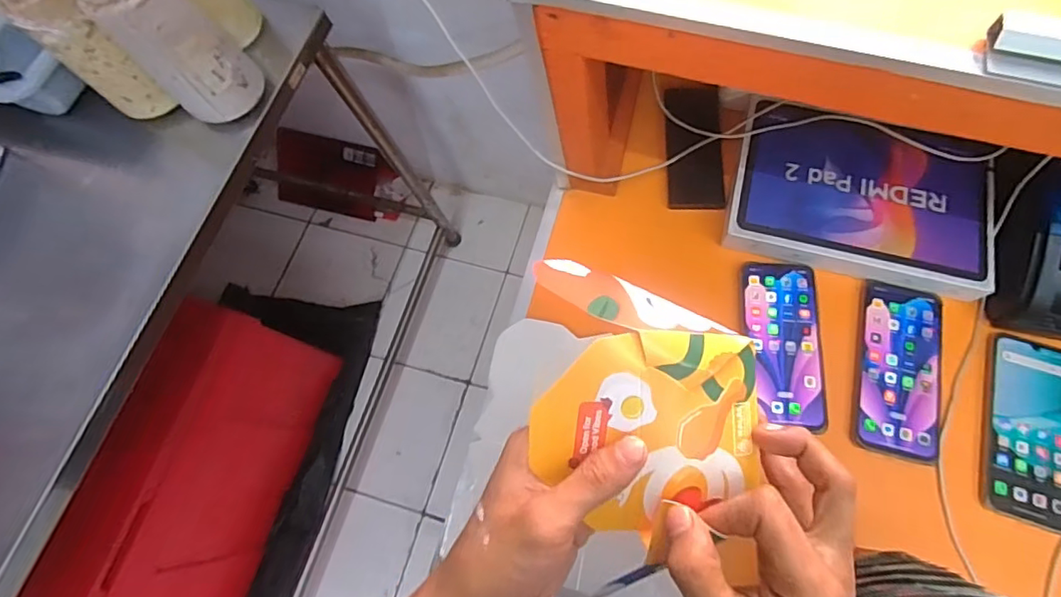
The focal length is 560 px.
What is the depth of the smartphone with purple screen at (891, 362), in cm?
55.1
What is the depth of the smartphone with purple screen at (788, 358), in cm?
57.0
